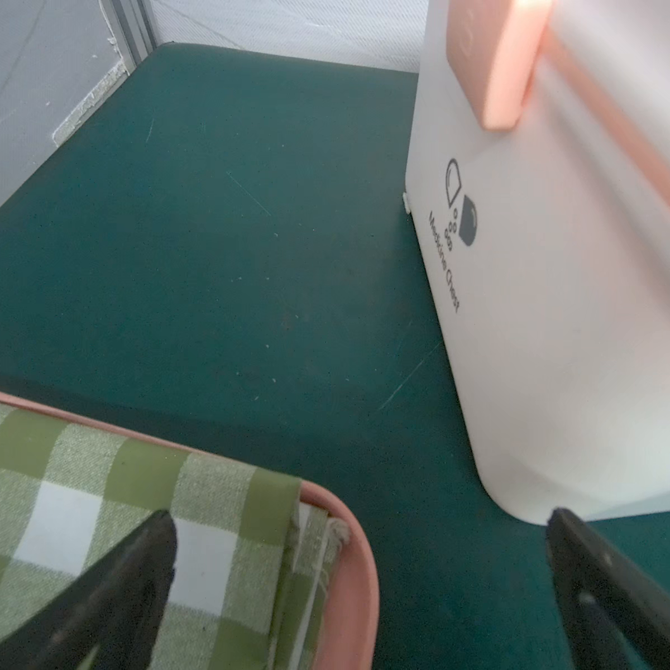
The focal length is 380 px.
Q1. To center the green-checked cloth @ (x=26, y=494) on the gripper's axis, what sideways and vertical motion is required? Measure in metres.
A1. left: 0.119 m, then down: 0.022 m

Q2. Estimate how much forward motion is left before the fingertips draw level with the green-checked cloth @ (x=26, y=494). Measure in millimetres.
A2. approximately 31 mm

